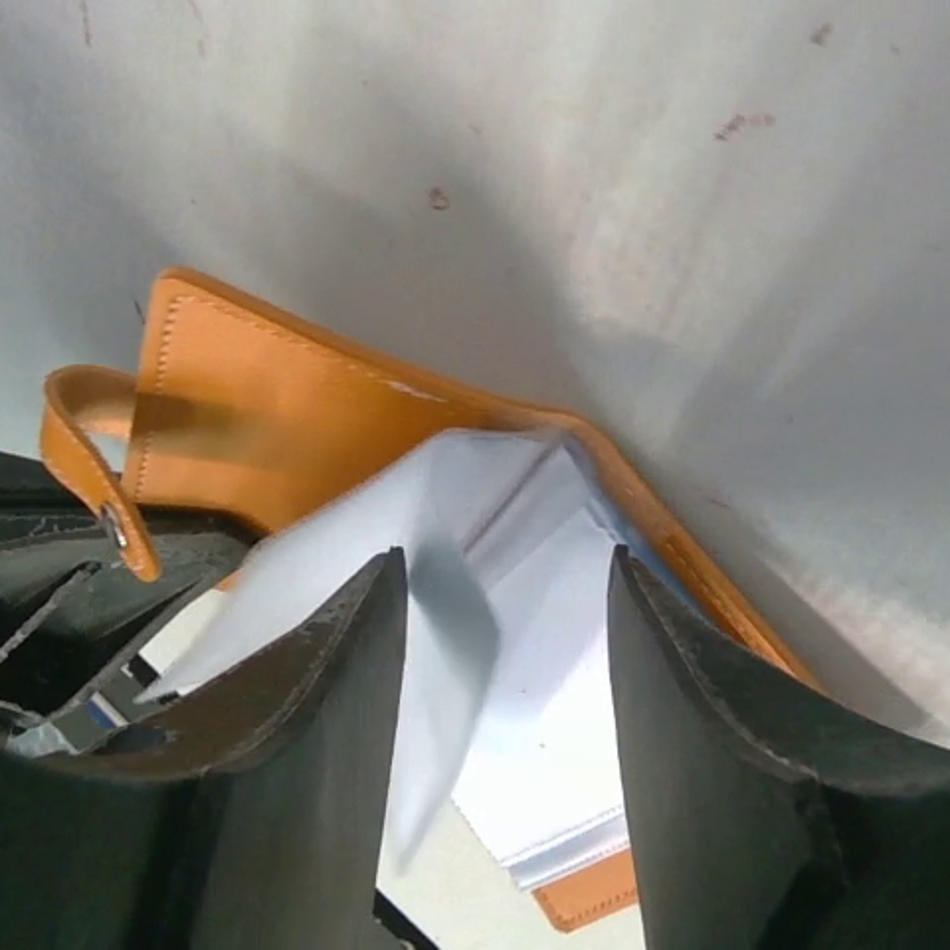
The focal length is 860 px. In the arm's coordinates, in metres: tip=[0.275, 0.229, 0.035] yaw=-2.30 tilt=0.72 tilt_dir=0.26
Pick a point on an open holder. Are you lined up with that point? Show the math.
Open holder: at (262, 426)
Going straight down, the gripper lands at: (538, 544)
Error right in the picture ~ -0.051 m
Error up in the picture ~ 0.016 m
Picture right, in the arm's axes = (cos(yaw), sin(yaw)) = (cos(-2.30), sin(-2.30)) = (-0.666, -0.746)
Picture up, in the arm's axes = (-sin(yaw), cos(yaw)) = (0.746, -0.666)
Move = error right * picture right + error up * picture up = -0.051 * (-0.666, -0.746) + 0.016 * (0.746, -0.666) = (0.046, 0.027) m
Goal = tip + move = (0.275, 0.229) + (0.046, 0.027) = (0.321, 0.256) m
Length of the move = sqrt(0.046**2 + 0.027**2) = 0.053 m
Lined up (within 0.02 m)? 0.053 >= 0.02, so no
